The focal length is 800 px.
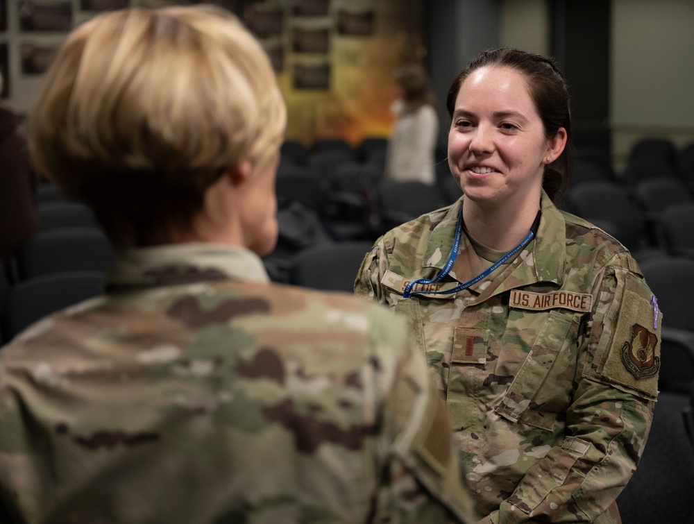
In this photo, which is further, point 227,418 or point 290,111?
point 290,111

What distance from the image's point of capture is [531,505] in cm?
141

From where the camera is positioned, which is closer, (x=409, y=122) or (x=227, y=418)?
(x=227, y=418)

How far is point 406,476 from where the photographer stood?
75 cm

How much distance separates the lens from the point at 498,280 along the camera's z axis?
150 cm

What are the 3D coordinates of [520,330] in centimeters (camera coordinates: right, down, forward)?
(32, 13, 147)

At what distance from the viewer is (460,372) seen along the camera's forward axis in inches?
58.1

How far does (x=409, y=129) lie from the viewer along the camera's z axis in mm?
6105

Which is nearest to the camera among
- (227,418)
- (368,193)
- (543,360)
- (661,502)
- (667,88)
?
(227,418)

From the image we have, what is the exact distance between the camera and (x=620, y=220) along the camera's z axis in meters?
5.72

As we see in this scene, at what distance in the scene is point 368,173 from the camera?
7.32 metres

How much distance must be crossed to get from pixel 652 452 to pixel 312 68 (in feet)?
29.4

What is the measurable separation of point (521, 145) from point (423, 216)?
0.88 ft

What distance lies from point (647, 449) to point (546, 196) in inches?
36.4

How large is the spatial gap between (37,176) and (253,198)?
88.5 inches

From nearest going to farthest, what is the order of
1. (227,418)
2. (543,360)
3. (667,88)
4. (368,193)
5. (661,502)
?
(227,418), (543,360), (661,502), (368,193), (667,88)

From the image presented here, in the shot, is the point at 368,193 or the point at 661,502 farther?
the point at 368,193

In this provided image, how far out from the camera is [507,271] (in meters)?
1.51

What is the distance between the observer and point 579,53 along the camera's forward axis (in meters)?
9.91

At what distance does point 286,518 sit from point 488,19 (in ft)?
33.8

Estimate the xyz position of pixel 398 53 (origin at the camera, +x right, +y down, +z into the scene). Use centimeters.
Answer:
(70, -282, 1083)

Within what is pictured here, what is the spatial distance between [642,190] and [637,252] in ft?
3.69

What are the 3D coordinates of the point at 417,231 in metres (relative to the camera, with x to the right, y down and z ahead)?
(0.14, -0.06, 1.63)
